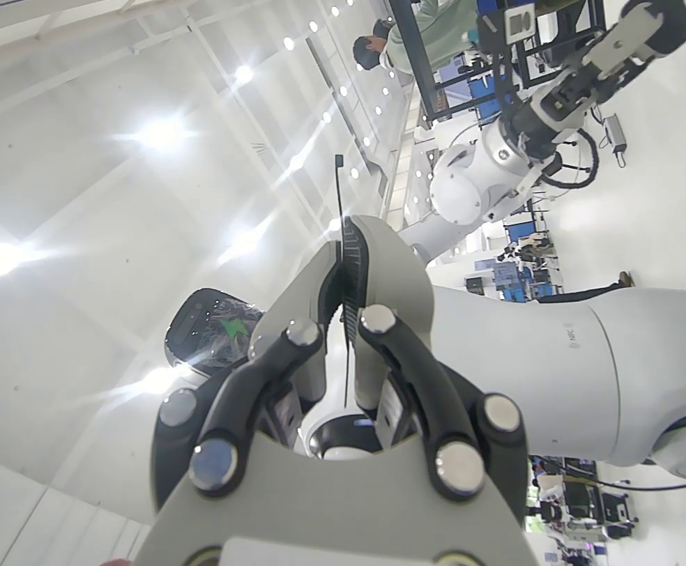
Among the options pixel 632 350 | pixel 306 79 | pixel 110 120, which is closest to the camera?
pixel 632 350

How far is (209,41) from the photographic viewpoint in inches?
141.15

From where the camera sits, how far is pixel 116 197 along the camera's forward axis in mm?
2851

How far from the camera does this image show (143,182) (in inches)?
119.75

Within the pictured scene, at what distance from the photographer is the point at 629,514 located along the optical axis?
149.30 inches

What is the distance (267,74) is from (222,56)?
2.462ft

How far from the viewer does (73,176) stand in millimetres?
2596

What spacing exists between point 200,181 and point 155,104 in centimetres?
89.4

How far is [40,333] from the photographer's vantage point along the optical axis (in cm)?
245.1

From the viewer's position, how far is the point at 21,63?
7.432 feet

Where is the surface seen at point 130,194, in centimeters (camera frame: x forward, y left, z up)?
(294.5, 195.1, 81.6)

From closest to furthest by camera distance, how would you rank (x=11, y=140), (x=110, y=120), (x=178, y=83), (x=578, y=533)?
(x=11, y=140), (x=110, y=120), (x=178, y=83), (x=578, y=533)

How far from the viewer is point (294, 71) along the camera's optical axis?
4718 mm

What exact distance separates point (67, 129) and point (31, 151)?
0.347 meters

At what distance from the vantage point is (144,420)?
122.35 inches

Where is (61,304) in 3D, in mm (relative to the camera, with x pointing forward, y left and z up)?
(2562, 2229, -195)

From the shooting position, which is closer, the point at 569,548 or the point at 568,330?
the point at 568,330

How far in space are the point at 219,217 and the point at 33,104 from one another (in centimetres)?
190.9

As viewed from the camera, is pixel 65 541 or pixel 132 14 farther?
pixel 132 14

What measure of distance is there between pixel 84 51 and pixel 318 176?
10.710ft

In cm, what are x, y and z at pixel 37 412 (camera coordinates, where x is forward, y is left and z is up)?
(244.4, 229.1, -99.9)

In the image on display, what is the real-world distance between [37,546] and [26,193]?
2630 millimetres
